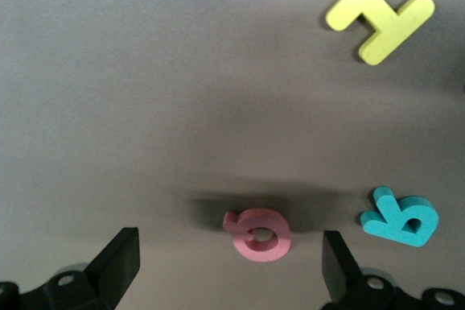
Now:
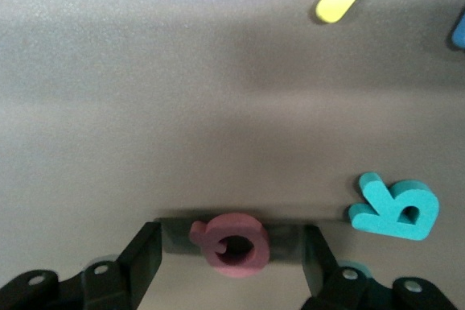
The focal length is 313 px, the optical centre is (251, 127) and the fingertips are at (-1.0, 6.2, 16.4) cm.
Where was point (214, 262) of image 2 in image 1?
[242, 247]
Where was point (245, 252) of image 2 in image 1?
[269, 241]
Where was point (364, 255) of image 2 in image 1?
[369, 253]
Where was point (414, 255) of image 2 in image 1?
[412, 257]
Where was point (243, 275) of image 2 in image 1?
[265, 260]
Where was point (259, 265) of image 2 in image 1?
[280, 253]
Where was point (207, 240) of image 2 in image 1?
[238, 229]
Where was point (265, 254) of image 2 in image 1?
[287, 244]
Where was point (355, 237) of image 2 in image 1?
[364, 238]
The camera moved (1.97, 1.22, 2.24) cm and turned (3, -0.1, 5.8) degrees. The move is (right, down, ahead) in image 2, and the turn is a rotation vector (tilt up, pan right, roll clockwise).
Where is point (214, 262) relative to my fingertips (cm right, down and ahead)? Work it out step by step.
Same point in image 1: (242, 247)
Lens distortion: small
Without the rotation = (242, 247) rotated by (-3, 0.1, -5.8) degrees = (256, 266)
Disparity in x = 256 - 214 = 42 px
Pixels from centre = 256 - 251 = 5 px
Depth = (focal length * move right - pixels from centre * move ahead) / disparity = (313 * 1.97 - 5 * 2.24) / 42 = (616.61 - 11.2) / 42 = 605.41 / 42 = 14.4 cm
Right of the camera = (x - centre x) * depth / focal length = (214 - 251) * 14.4 / 313 = -1.7 cm
Down from the camera = (y - centre y) * depth / focal length = (262 - 127) * 14.4 / 313 = 6.2 cm
Offset = (right, down, depth) - fingertips = (-1.7, 6.2, 14.4) - (-1.0, 6.2, 16.4) = (-0.7, 0.0, -2.0) cm
Between the fingers? yes
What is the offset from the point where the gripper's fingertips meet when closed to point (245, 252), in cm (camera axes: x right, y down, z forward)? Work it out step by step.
Same point in image 1: (269, 241)
Lens distortion: small
Without the rotation = (269, 241) rotated by (-3, 0.1, -5.8) degrees = (282, 257)
Disparity in x = 282 - 245 = 37 px
Pixels from centre = 282 - 251 = 31 px
Depth = (focal length * move right - pixels from centre * move ahead) / disparity = (313 * 1.97 - 31 * 2.24) / 37 = (616.61 - 69.44) / 37 = 547.17 / 37 = 14.8 cm
Right of the camera = (x - centre x) * depth / focal length = (245 - 251) * 14.8 / 313 = -0.3 cm
Down from the camera = (y - centre y) * depth / focal length = (252 - 127) * 14.8 / 313 = 5.9 cm
Offset = (right, down, depth) - fingertips = (-0.3, 5.9, 14.8) - (-1.0, 6.2, 16.4) = (0.7, -0.3, -1.6) cm
Between the fingers? yes
